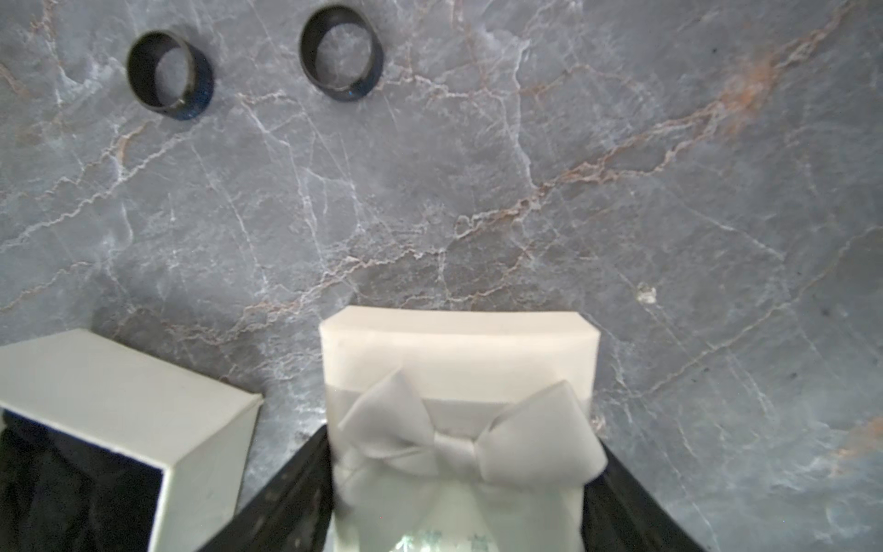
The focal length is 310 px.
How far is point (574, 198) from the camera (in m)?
0.094
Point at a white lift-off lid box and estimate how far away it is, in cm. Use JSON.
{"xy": [106, 393], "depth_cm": 9.1}
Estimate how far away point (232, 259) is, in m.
0.107
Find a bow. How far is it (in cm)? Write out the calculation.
Location: (535, 453)
Opposite edges: (374, 461), (605, 461)
Apparent span = 605 - 374 = 231 px
True span: about 5.8 cm
Depth = focal length * true span / apparent span = 310 * 5.8 / 231 = 7.8 cm
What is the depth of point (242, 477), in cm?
11.3
